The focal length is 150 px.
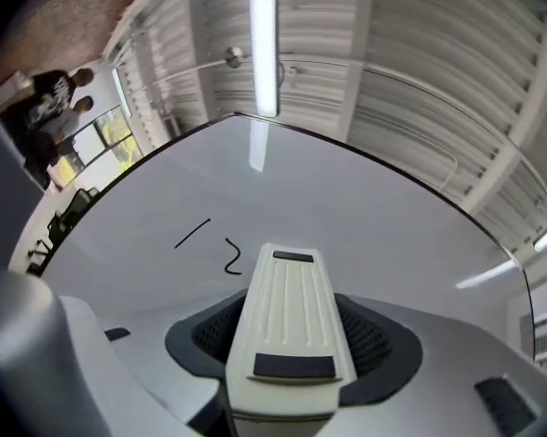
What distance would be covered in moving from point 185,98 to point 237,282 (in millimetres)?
2870

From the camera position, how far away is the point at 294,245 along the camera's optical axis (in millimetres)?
128

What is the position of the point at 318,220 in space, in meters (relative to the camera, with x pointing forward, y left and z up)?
(0.137, -0.042, -0.003)

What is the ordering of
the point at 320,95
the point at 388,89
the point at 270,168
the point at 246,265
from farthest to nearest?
the point at 320,95
the point at 388,89
the point at 270,168
the point at 246,265

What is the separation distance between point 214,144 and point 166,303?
0.828 feet

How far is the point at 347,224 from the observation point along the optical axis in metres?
0.14

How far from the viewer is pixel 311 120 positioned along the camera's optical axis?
4.157 ft

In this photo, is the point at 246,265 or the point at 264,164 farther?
the point at 264,164

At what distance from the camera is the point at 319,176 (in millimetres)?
167

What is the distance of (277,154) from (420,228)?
0.23m

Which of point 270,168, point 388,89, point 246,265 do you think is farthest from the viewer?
point 388,89

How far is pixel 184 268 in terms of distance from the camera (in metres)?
0.12

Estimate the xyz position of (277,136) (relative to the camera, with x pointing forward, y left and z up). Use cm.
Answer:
(26.0, -0.6, 15.4)

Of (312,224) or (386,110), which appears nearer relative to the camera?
(312,224)

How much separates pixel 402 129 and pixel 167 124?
326.0cm

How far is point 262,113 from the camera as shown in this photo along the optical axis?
1.07m

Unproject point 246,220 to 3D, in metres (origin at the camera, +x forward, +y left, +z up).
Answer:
(0.138, 0.025, -0.002)

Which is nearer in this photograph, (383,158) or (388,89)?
(388,89)

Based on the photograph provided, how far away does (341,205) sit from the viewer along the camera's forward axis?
0.475 ft

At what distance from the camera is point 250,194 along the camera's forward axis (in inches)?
5.96

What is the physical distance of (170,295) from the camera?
0.11m

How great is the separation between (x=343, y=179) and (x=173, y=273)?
20.4cm

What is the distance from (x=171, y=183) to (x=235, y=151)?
111mm
